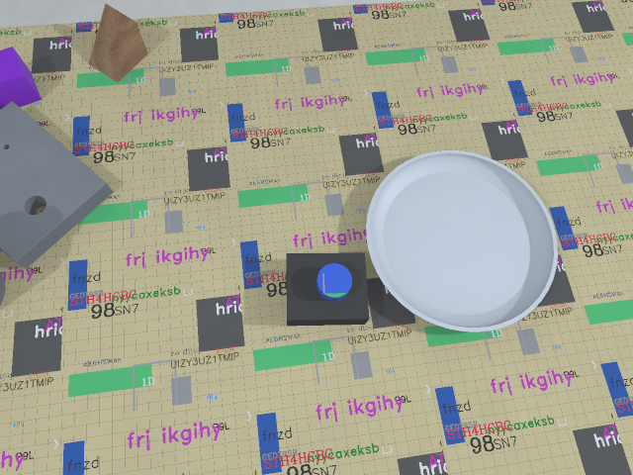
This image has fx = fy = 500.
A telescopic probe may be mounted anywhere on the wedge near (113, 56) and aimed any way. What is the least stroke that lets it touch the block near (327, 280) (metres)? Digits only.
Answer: 0.283
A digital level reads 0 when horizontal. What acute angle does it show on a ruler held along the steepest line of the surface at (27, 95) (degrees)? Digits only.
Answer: 90
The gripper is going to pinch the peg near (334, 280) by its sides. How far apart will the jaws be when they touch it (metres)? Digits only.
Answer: 0.032
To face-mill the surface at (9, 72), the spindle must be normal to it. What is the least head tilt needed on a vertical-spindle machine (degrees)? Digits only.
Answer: 0
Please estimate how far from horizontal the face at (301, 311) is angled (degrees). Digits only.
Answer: 0
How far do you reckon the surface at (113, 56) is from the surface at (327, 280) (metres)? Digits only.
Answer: 0.351
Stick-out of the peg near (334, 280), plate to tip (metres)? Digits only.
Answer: 0.016
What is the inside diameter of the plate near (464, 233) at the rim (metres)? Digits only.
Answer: 0.186
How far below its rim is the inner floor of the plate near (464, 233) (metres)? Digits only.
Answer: 0.014
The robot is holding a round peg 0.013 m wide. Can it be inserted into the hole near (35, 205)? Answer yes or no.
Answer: Yes.
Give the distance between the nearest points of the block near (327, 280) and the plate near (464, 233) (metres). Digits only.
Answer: 0.006
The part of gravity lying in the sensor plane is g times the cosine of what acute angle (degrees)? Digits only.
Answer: 69
